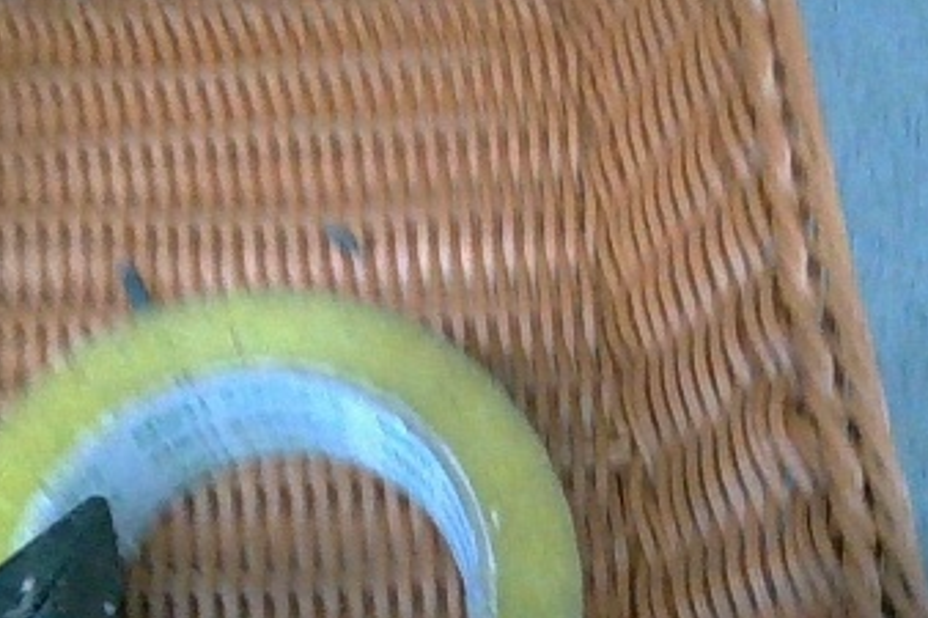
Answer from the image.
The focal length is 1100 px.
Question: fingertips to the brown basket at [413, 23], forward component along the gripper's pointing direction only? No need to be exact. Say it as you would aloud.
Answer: twenty-one centimetres

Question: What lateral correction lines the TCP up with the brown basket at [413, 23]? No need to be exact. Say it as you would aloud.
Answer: left: two centimetres

